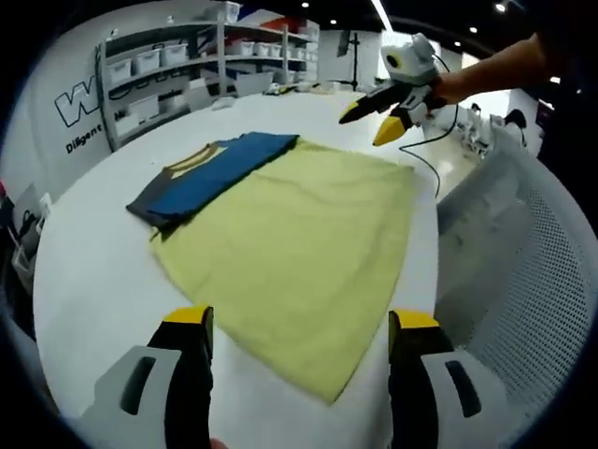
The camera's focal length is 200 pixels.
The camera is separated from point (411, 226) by 22.2 cm.
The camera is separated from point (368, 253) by 19.0 cm.
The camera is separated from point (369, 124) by 56.2 cm.
